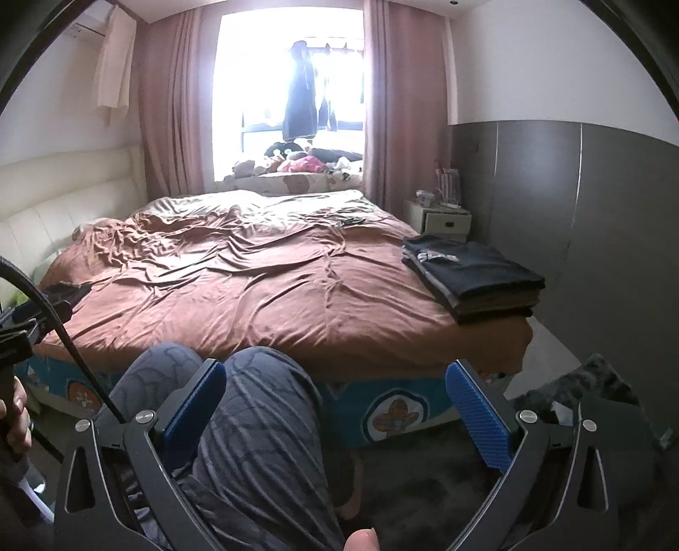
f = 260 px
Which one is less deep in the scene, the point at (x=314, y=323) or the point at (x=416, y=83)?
The point at (x=314, y=323).

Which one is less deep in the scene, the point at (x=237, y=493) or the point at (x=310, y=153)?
The point at (x=237, y=493).

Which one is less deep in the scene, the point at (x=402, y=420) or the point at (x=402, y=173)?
The point at (x=402, y=420).

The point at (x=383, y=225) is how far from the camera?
31.8 inches.

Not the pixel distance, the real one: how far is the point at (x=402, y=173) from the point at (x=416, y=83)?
22.1 inches.

